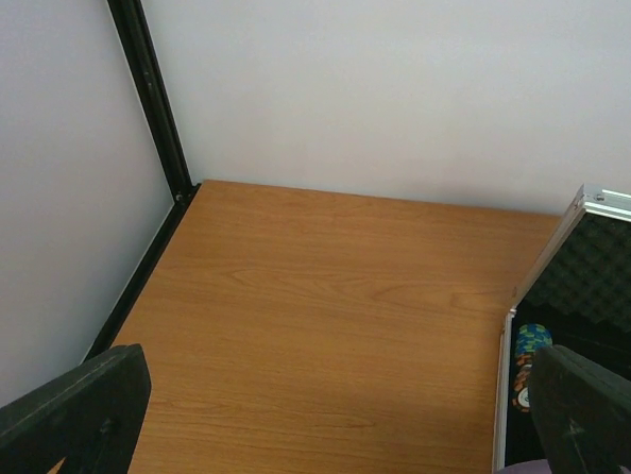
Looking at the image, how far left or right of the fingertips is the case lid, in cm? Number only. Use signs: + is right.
26.5
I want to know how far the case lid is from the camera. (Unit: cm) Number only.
40.5
